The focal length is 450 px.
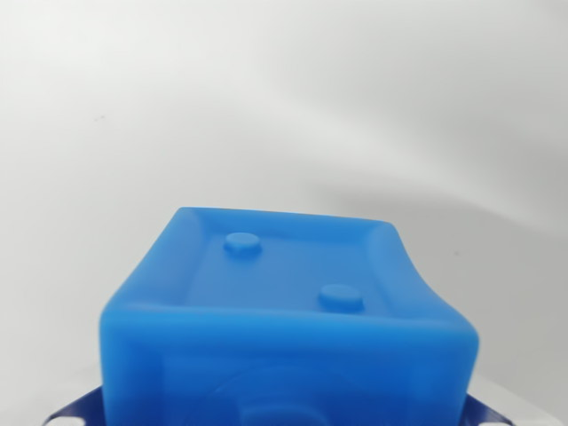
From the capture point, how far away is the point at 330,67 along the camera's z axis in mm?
162

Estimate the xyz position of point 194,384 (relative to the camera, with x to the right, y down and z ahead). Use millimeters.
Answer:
(-15, 27, 70)

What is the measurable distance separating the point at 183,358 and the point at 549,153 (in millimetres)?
160

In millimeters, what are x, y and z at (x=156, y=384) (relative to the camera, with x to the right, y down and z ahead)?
(-21, 27, 70)

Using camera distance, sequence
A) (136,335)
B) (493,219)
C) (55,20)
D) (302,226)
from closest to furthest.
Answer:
(136,335) → (302,226) → (55,20) → (493,219)

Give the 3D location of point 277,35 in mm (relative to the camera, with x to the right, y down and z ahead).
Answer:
(-5, -63, 159)

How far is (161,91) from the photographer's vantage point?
0.164 m

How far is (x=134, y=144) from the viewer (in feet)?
0.556

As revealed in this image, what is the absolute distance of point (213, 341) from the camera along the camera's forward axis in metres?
0.067

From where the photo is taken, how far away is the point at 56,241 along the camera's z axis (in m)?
0.180

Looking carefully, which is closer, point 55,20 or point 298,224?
point 298,224

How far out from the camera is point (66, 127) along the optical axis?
168 millimetres

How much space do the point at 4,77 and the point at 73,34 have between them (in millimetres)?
30

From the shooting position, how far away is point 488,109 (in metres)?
0.167

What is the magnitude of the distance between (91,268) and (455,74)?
0.159 meters

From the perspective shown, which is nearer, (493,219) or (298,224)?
(298,224)

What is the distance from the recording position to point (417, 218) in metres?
0.179

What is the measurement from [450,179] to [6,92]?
6.60 inches

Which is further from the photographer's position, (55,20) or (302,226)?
(55,20)

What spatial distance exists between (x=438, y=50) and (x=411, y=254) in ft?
0.256

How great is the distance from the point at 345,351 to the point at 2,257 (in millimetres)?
168

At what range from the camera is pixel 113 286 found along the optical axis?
0.610ft

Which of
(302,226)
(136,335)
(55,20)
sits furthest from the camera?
(55,20)
